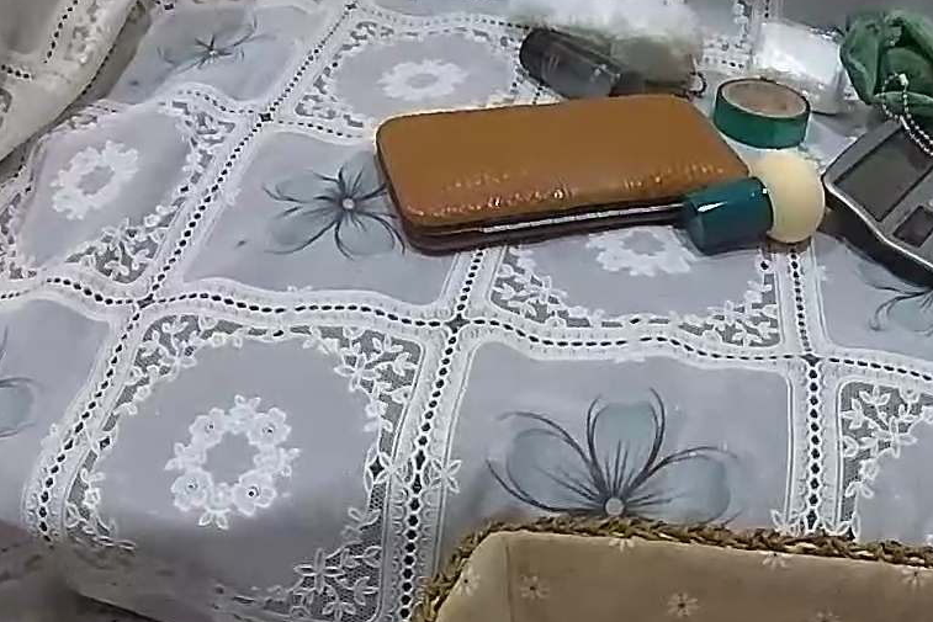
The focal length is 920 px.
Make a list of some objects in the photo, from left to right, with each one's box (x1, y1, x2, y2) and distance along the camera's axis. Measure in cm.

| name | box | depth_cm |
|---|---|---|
| brown leather wallet | [376, 94, 744, 250] | 34.1 |
| green tape roll | [712, 78, 810, 150] | 41.4 |
| white cotton ball | [747, 150, 826, 244] | 34.4 |

